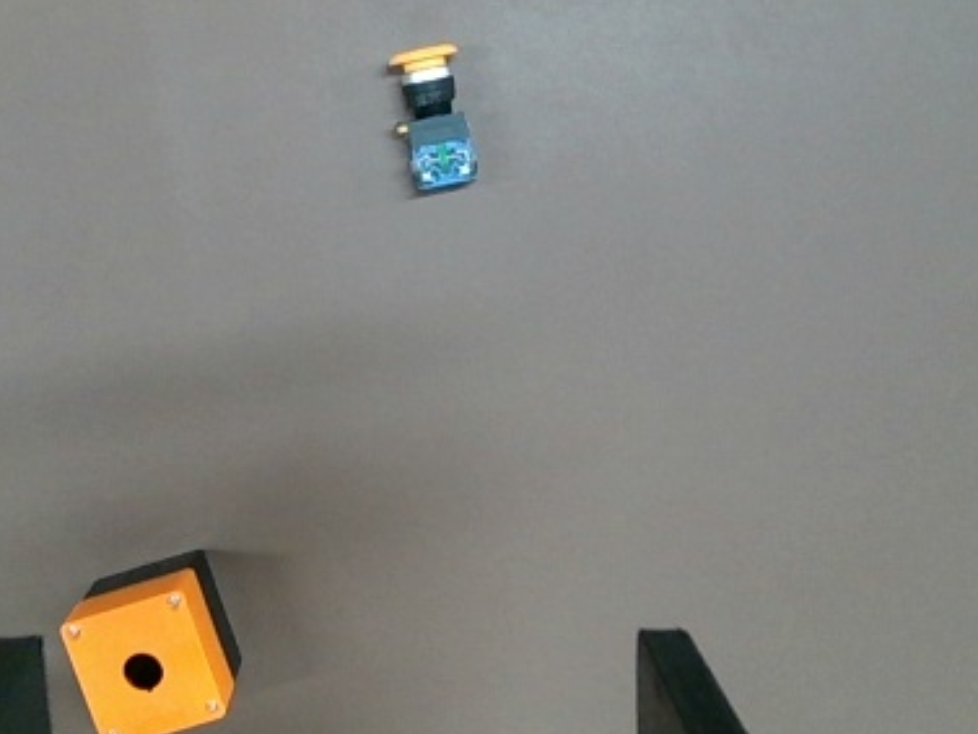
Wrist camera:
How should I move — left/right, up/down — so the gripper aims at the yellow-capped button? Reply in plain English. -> That's 29 mm right and 102 mm up.
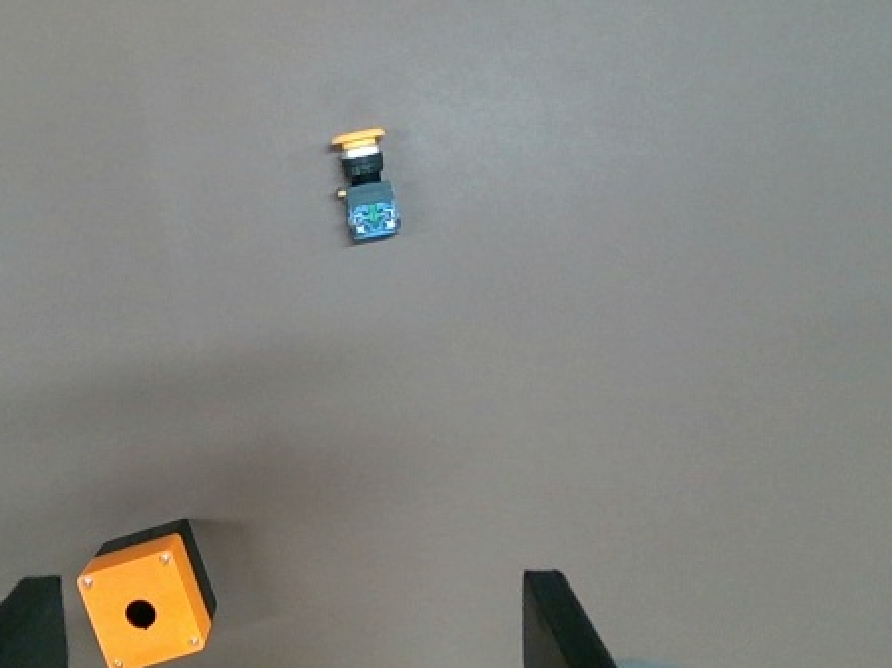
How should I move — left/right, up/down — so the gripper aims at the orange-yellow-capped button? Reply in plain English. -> That's 28 mm right and 97 mm up.
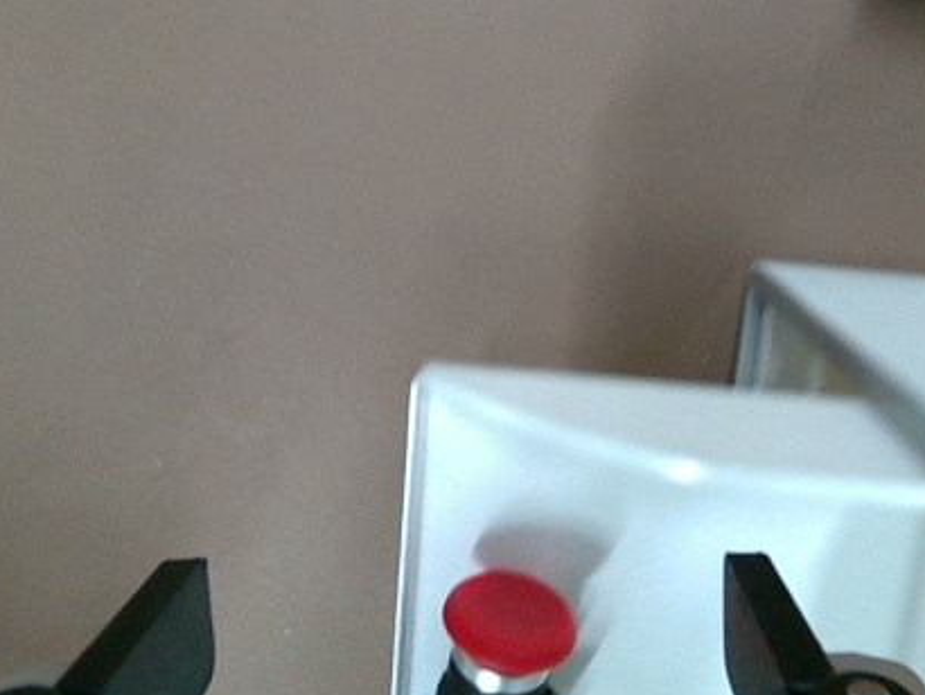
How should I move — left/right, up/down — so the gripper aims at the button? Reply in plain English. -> That's 7 mm right and 63 mm down.
